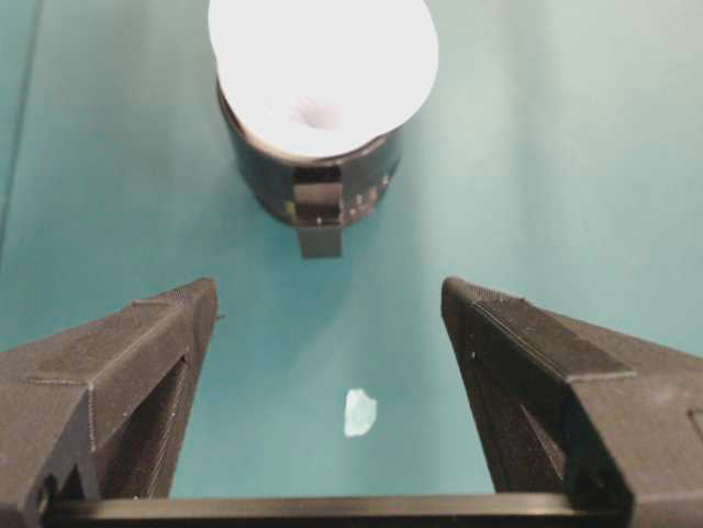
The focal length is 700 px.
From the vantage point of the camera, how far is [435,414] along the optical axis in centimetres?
26.8

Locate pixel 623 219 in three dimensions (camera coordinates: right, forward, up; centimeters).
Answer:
(12.1, 29.7, 1.7)

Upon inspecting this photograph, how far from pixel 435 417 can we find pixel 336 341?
1.90 inches

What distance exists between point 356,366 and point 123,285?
0.10m

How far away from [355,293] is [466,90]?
0.11 m

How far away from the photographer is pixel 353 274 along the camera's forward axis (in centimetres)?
28.9

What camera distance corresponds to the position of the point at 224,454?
263 millimetres

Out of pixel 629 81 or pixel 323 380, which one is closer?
pixel 323 380

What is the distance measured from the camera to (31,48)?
0.33m

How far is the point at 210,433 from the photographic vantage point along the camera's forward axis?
26.6 cm

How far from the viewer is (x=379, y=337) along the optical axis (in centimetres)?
27.9

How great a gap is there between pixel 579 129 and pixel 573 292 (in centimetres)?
7.8

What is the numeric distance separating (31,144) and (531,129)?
0.23 meters

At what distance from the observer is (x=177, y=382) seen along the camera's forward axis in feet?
0.46

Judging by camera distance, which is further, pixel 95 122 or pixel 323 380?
pixel 95 122

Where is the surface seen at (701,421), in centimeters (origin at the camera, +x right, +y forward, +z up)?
(4.7, 8.9, -2.1)

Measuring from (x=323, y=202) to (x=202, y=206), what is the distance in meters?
0.09

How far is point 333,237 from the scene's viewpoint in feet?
0.86

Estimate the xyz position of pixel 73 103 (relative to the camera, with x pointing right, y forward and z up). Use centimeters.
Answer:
(-12.3, 32.2, 7.2)

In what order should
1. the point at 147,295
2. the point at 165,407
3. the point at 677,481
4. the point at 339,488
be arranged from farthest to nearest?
the point at 147,295, the point at 339,488, the point at 165,407, the point at 677,481

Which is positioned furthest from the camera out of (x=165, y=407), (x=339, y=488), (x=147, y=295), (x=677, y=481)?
(x=147, y=295)

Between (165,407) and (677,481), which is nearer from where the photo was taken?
(677,481)

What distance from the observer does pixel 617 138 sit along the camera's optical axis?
1.025 ft
